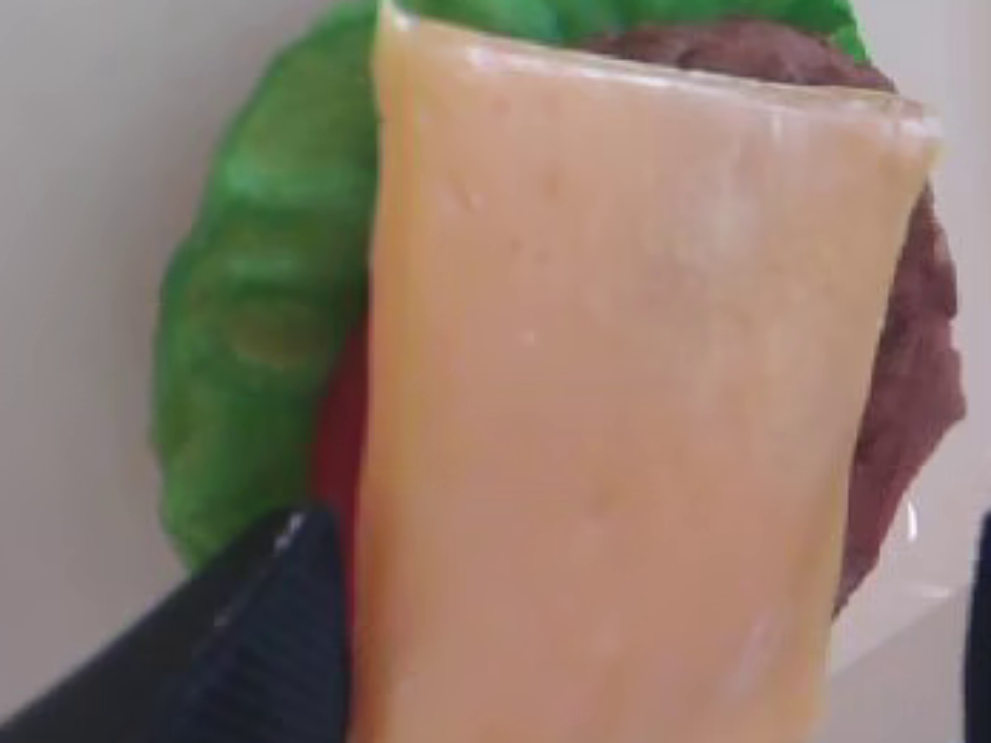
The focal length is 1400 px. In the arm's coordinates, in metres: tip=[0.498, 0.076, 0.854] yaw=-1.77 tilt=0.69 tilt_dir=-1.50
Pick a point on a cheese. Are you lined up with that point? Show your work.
Cheese: at (606, 481)
Where the gripper would land, going straight down: (583, 526)
Error right in the image ≈ 0.003 m
Error up in the image ≈ 0.004 m
Image right, in the arm's axes = (cos(yaw), sin(yaw)) = (cos(-1.77), sin(-1.77)) = (-0.198, -0.980)
Image up, in the arm's axes = (-sin(yaw), cos(yaw)) = (0.980, -0.198)
Move = error right × image right + error up × image up = 0.003 × (-0.198, -0.980) + 0.004 × (0.980, -0.198) = (0.003, -0.004) m
Target = tip + move = (0.498, 0.076) + (0.003, -0.004) = (0.501, 0.072) m
Distance to move = √(0.003² + (-0.004)²) = 0.005 m
Lined up (within 0.02 m)? 0.005 < 0.02, so yes
